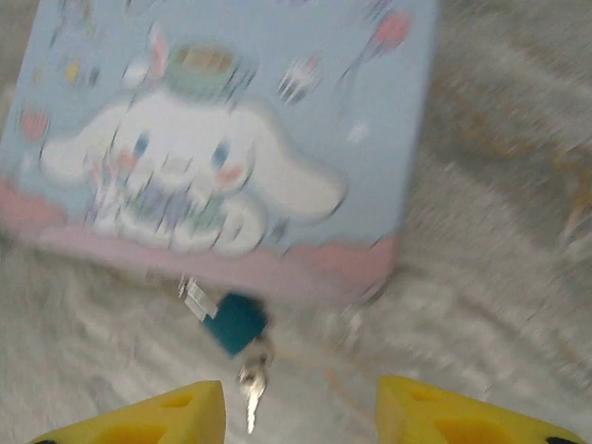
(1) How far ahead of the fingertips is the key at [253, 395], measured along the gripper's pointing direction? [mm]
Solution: 84 mm
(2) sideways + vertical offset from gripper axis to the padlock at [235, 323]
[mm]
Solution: Left 31 mm, down 48 mm
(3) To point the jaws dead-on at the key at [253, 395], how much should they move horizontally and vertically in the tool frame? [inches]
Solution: Left 0.9 in, down 3.4 in
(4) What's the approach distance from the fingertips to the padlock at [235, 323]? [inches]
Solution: 3.8 in
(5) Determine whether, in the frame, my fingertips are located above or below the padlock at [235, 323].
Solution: Below
